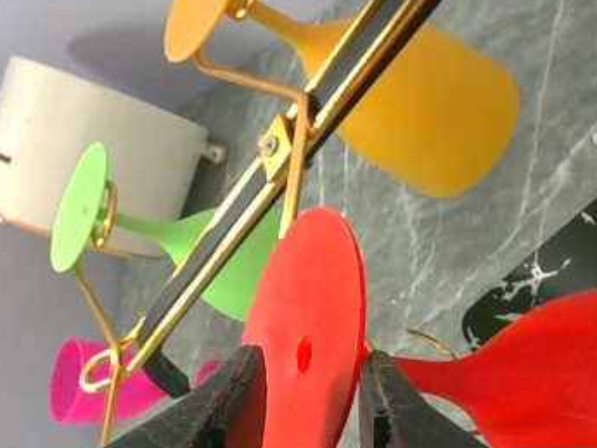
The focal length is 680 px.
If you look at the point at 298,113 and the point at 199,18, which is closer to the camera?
the point at 298,113

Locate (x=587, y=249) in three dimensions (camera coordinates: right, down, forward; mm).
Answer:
(181, 16, 415)

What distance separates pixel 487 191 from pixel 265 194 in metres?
0.33

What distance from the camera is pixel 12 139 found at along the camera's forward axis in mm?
746

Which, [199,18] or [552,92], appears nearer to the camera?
[199,18]

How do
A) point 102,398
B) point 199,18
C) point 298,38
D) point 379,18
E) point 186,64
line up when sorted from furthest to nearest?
point 186,64, point 102,398, point 298,38, point 199,18, point 379,18

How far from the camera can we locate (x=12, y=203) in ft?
2.42

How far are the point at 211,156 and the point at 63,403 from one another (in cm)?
34.0

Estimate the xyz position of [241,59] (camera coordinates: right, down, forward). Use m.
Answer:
(-0.071, -0.207, 0.885)

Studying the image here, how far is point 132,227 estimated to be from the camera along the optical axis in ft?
1.33

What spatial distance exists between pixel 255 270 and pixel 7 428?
0.68 meters

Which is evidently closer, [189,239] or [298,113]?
[298,113]

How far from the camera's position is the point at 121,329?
1000 mm

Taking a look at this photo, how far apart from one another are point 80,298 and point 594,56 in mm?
804

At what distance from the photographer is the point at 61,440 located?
0.96 meters

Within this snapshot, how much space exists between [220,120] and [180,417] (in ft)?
2.69

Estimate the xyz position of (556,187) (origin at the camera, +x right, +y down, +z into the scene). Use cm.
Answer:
(18.0, -2.5, 46.9)

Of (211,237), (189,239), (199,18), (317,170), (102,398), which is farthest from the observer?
(317,170)

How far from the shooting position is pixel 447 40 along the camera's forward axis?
0.35 m

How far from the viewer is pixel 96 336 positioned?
1031 mm

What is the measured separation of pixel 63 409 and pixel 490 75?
538 millimetres

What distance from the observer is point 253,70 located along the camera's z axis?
2.832 ft

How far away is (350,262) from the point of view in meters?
0.15
